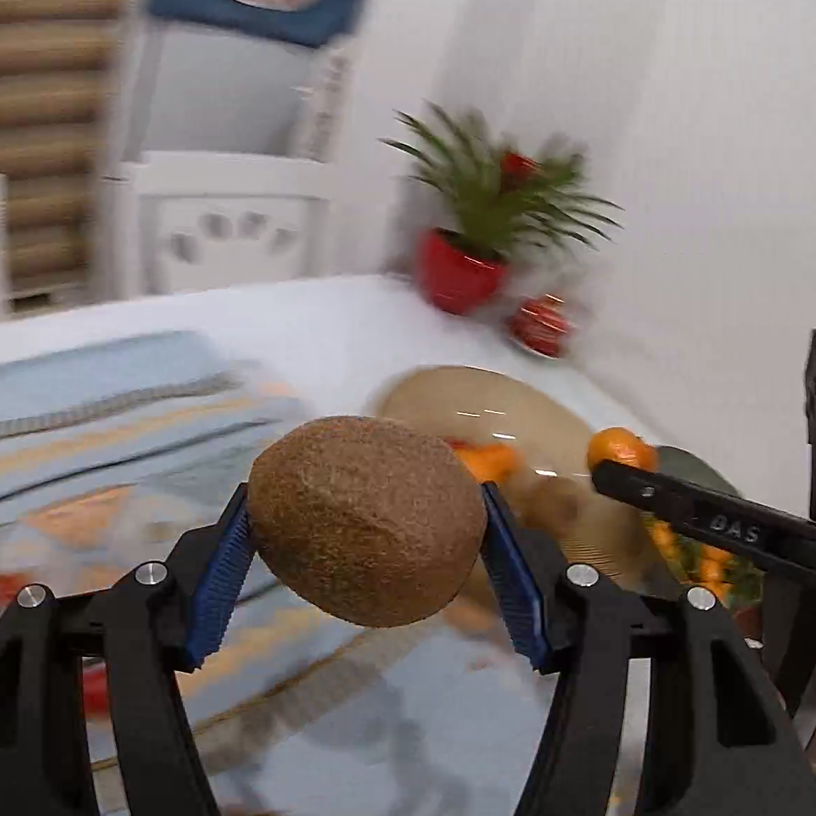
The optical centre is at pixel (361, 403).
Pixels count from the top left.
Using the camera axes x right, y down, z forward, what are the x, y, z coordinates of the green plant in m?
0.218, -0.271, 0.578
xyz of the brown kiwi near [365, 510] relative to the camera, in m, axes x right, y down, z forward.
0.000, 0.027, 0.088
